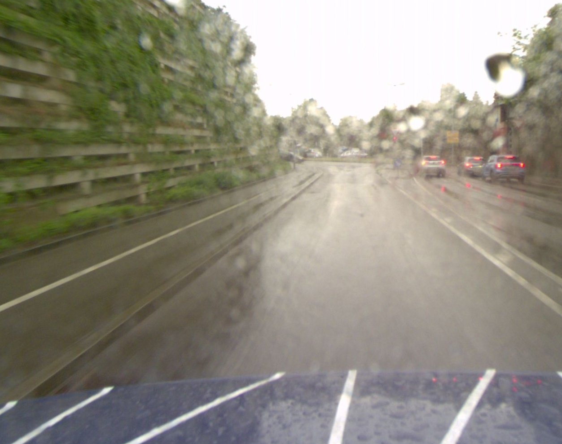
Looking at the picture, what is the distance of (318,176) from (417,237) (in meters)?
19.9

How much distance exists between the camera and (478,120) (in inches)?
2192

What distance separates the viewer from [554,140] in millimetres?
21180

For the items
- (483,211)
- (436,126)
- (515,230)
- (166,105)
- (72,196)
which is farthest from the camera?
(436,126)

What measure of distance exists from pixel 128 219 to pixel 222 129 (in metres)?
11.5

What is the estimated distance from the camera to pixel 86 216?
29.9 feet

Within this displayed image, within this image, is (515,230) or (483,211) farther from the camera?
(483,211)

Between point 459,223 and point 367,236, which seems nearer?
point 367,236

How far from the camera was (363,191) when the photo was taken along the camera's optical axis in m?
17.6

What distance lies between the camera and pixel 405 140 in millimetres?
59889

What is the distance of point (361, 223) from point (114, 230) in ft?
17.6

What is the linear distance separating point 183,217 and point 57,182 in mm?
2966

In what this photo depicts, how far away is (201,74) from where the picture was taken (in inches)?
800

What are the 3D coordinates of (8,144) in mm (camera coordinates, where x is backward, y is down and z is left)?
(-8590, -1526, 4975)

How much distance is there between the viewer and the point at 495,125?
180 feet

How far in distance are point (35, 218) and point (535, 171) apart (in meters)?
25.9

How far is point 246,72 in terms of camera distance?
32.9 m

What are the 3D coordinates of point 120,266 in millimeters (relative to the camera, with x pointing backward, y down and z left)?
(-6663, 606, 2245)

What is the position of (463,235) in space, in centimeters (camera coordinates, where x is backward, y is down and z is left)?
(-792, 28, -375)

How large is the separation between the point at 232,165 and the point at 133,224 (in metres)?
11.8

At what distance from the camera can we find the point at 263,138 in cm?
3055

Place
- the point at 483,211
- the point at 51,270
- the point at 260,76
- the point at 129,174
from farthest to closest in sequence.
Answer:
the point at 260,76
the point at 129,174
the point at 483,211
the point at 51,270
